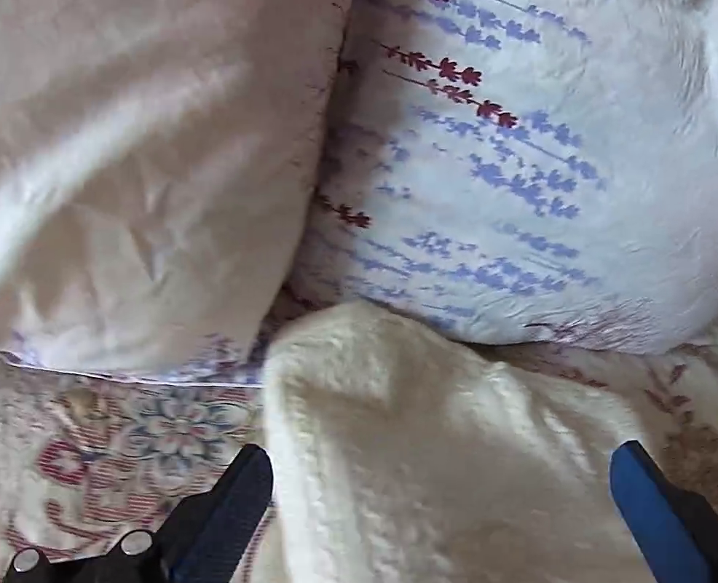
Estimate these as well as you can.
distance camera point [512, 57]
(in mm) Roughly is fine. 178
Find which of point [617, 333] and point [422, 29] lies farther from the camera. point [617, 333]
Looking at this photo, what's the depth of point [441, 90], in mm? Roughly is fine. 192
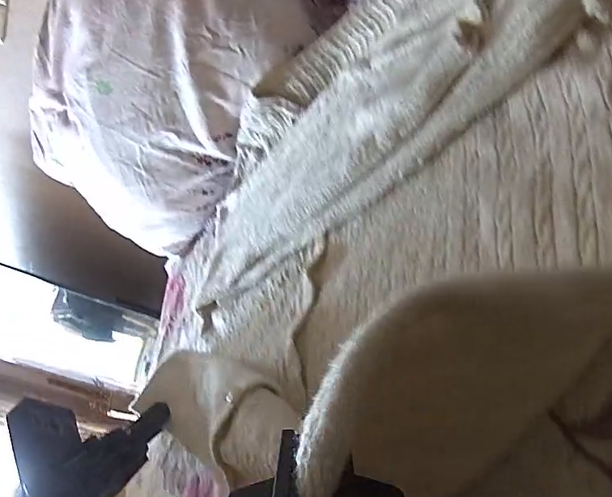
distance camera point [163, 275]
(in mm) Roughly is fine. 1194
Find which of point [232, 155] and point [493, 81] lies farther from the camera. point [232, 155]
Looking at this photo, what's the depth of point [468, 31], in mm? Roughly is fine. 207
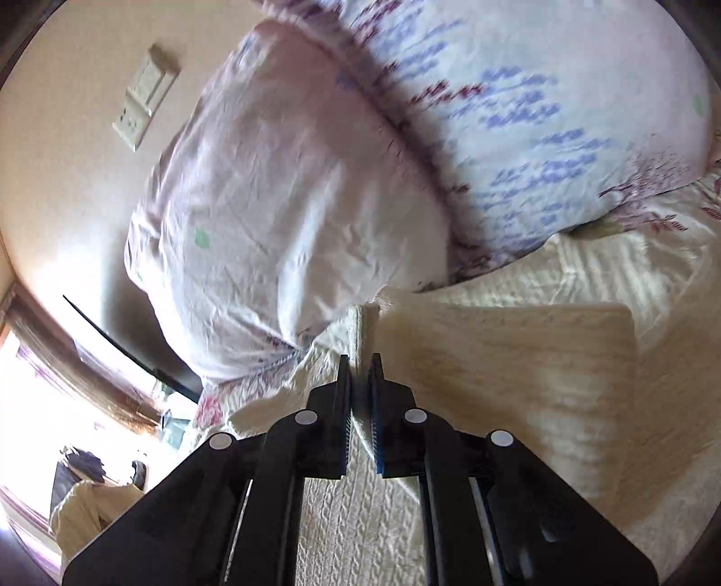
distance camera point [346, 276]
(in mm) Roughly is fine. 250
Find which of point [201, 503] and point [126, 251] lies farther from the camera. point [126, 251]
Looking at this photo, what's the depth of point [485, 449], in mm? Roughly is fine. 62
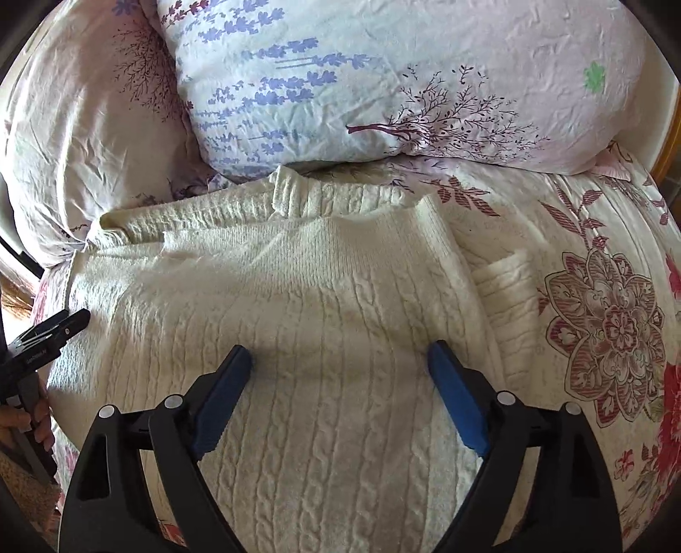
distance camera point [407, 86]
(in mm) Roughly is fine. 113
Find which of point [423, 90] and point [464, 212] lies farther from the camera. point [464, 212]
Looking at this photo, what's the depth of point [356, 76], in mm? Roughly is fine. 113
